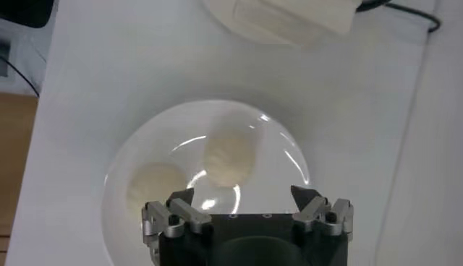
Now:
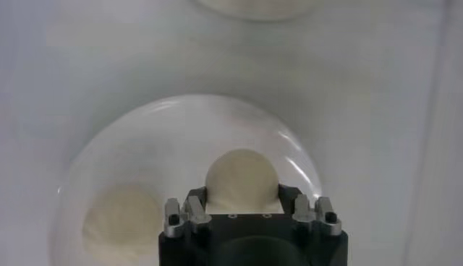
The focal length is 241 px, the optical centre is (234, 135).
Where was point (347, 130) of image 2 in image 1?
[333, 134]
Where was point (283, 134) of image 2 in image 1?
[282, 134]
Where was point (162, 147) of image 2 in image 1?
[188, 137]
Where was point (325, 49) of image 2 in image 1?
[319, 68]
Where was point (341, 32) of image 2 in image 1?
[332, 55]
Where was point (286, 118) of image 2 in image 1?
[285, 121]
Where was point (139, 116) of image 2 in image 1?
[173, 112]
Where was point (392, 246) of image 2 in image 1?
[365, 231]
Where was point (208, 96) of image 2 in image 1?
[226, 100]
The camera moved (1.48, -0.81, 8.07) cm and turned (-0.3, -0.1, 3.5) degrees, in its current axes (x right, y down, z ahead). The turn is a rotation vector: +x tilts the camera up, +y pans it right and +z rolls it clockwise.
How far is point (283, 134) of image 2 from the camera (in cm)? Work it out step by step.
Match in image 1: (282, 134)
Lens distortion: small
Corrected for the turn = (282, 134) rotated by (0.3, 0.1, -3.5) degrees = (282, 130)
Shift in y = 130 - 134 = -4 px, too small to triangulate
Depth by eye: about 28.7 cm
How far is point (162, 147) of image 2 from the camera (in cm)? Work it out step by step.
Match in image 1: (188, 137)
Lens distortion: small
Corrected for the turn = (188, 137) rotated by (0.3, 0.1, -3.5) degrees = (189, 139)
Shift in x = 189 - 162 = 27 px
Pixels from centre = 189 - 234 = -45 px
Depth = (focal length * move right - pixels from centre * move ahead) / shift = (241 * 1.48 - (-45) * 8.07) / 27 = (356.68 - (-363.15)) / 27 = 719.83 / 27 = 26.7 cm
